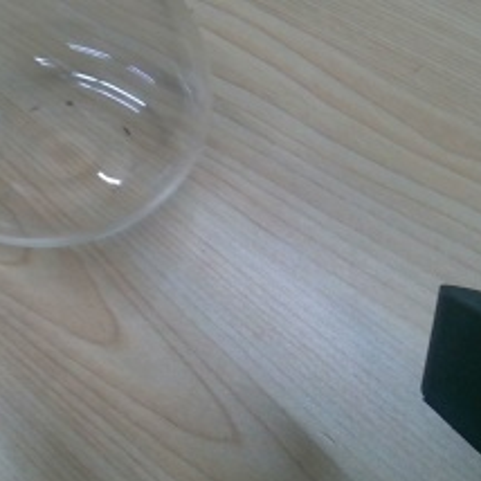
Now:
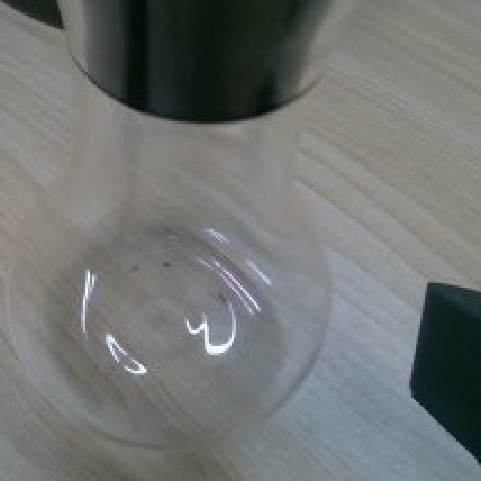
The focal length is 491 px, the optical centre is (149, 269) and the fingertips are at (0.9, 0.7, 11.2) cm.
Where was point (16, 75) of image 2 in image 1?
out of view
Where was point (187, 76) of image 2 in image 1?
out of view
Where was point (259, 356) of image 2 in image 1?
[156, 176]
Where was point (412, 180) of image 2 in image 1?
[325, 27]
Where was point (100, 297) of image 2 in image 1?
out of view
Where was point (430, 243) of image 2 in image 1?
[342, 80]
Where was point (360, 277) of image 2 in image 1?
[268, 109]
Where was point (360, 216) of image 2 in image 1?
[270, 58]
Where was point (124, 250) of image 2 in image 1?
[23, 90]
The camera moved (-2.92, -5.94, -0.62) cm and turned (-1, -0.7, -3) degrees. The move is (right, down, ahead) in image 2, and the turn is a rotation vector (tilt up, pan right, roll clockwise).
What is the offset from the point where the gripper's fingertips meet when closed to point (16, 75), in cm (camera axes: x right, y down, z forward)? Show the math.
Match in image 1: out of view, so can't triangulate
Depth by eye ~ 21.9 cm
Right of the camera = (x - centre x) * depth / focal length = (16 - 149) * 21.9 / 491 = -5.9 cm
Down from the camera = (y - centre y) * depth / focal length = (75 - 269) * 21.9 / 491 = -8.7 cm
From the fingertips = (right, down, depth) - fingertips = (-5.9, -8.7, 21.9) - (0.9, 0.7, 11.2) = (-6.8, -9.4, 10.7) cm
Between the fingers? no
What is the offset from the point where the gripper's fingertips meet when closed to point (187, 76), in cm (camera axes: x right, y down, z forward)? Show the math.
Match in image 1: out of view, so can't triangulate
Depth by eye ~ 9.2 cm
Right of the camera = (x - centre x) * depth / focal length = (187 - 149) * 9.2 / 491 = 0.7 cm
Down from the camera = (y - centre y) * depth / focal length = (76 - 269) * 9.2 / 491 = -3.6 cm
From the fingertips = (right, down, depth) - fingertips = (0.7, -3.6, 9.2) - (0.9, 0.7, 11.2) = (-0.2, -4.3, -2.0) cm
Between the fingers? no
